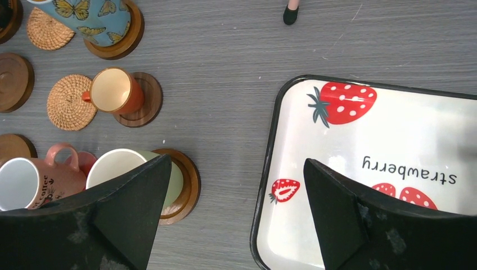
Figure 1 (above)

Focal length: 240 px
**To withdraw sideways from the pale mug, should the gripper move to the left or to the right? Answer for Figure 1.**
Right

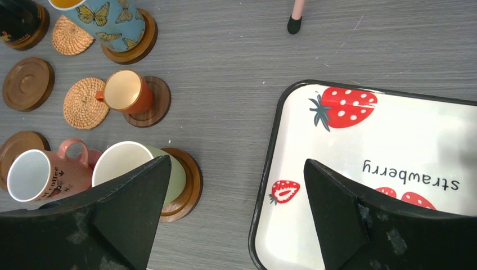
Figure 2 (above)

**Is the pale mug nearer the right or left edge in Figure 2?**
Left

